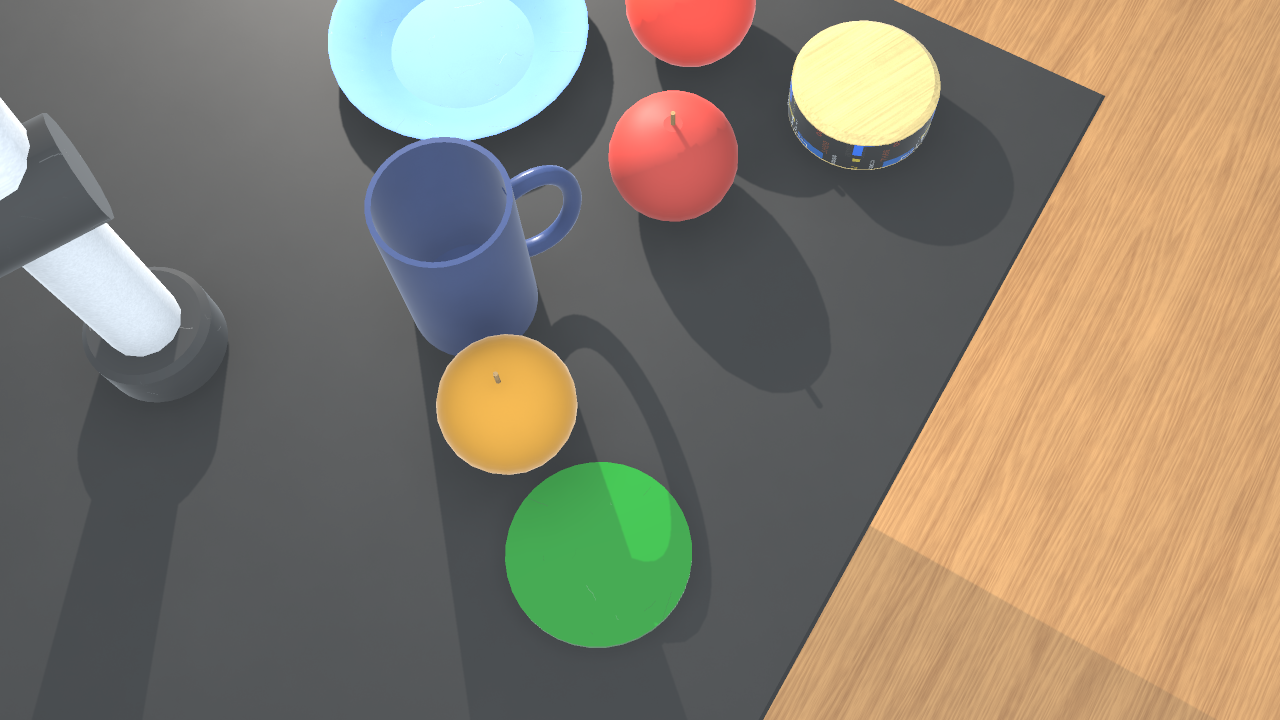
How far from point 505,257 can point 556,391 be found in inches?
2.79

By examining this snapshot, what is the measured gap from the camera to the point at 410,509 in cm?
64.6

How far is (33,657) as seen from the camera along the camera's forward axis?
0.622 meters

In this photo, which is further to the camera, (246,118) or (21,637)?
(246,118)

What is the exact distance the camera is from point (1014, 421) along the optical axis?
1334mm

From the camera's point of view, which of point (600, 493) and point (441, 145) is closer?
point (441, 145)

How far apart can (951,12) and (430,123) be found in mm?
1013

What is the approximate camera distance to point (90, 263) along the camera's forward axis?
0.560m

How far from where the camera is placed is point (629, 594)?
62.1cm

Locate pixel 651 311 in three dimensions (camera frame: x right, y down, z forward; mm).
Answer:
(6, -27, 684)

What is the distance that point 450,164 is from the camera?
0.618 m

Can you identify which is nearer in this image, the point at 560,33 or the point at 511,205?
the point at 511,205

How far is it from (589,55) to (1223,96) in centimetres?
104.7

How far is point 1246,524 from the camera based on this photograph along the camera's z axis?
128.4 centimetres

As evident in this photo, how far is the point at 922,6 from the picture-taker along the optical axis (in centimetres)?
154.2

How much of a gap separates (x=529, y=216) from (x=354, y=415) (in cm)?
15.2

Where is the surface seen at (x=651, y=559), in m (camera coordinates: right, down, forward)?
(0.006, 0.103, 0.628)
